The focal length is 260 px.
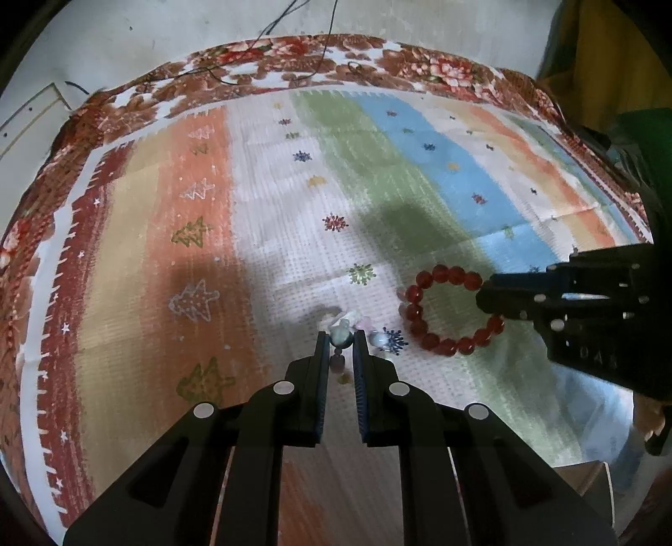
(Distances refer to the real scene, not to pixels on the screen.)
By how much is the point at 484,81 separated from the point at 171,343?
109.5cm

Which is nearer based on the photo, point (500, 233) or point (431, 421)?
point (431, 421)

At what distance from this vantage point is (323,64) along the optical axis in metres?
0.516

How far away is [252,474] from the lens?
44mm

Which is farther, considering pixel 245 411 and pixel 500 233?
pixel 500 233

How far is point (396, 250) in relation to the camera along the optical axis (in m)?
0.221

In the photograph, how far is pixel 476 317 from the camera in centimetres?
19.2

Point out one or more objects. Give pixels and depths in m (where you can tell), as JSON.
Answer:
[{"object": "red bead bracelet", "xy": [444, 313]}, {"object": "striped cloth", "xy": [293, 189], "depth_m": 0.250}]

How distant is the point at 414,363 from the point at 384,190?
0.596ft

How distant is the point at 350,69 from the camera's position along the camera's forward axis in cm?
52.7

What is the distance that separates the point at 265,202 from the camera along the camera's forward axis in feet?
0.774

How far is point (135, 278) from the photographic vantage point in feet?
0.584

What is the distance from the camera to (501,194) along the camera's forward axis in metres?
0.291

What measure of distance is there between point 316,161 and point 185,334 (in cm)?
22.9

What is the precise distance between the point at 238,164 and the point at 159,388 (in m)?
0.249

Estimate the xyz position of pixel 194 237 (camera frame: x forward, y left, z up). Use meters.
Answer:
(0.206, 0.132, 0.037)

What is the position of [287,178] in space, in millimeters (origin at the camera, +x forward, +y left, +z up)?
(259, 56, 106)

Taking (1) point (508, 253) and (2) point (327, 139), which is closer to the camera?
(1) point (508, 253)
